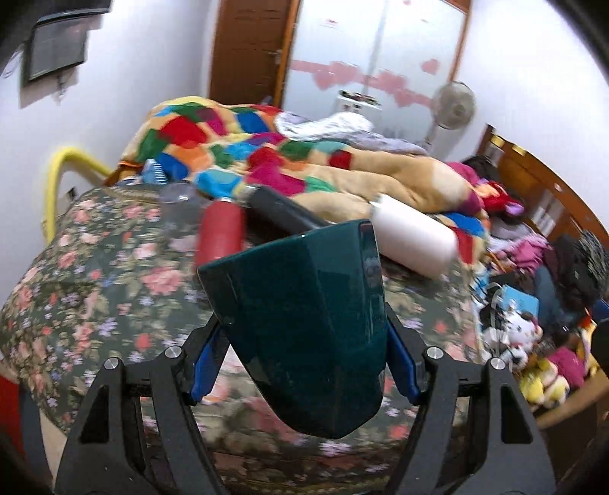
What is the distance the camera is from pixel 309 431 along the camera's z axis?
7.8 centimetres

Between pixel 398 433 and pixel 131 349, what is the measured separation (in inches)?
12.33

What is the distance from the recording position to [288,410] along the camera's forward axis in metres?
0.078

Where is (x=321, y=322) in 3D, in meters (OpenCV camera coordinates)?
(0.005, 0.023, 0.068)

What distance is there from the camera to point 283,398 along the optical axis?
7.7cm

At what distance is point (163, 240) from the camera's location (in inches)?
12.46

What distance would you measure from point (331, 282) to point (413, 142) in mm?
2442

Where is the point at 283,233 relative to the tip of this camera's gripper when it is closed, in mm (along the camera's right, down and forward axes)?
(-27, -49, 168)

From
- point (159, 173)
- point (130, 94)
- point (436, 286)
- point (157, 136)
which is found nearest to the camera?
point (436, 286)

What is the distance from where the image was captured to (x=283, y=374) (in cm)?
7.3

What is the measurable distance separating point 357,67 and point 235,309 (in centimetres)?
223.6

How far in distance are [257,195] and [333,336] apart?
10.77 inches

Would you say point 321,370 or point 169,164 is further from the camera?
point 169,164

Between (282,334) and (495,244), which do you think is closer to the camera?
(282,334)

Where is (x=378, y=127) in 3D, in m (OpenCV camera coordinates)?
(0.700, -1.117, 1.941)

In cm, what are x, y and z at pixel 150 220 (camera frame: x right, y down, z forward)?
(-26.5, -4.3, 33.8)

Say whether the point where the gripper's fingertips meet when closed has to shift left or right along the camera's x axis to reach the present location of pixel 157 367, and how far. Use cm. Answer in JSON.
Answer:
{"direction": "left", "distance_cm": 5.0}

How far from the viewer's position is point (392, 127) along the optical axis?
6.321ft

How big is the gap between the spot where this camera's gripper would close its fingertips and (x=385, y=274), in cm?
23.4

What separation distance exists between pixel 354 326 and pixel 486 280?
0.869 meters

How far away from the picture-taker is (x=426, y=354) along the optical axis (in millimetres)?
72

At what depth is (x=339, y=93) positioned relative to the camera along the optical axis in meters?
1.600

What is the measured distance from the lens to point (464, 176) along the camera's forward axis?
3.626ft

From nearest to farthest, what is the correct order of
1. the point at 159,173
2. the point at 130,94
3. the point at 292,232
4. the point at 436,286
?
the point at 292,232, the point at 436,286, the point at 159,173, the point at 130,94

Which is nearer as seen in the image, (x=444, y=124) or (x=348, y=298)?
(x=348, y=298)

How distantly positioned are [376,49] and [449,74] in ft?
2.506

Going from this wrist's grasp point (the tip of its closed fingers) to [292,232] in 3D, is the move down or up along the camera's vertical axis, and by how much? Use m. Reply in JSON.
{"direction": "up", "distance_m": 0.051}
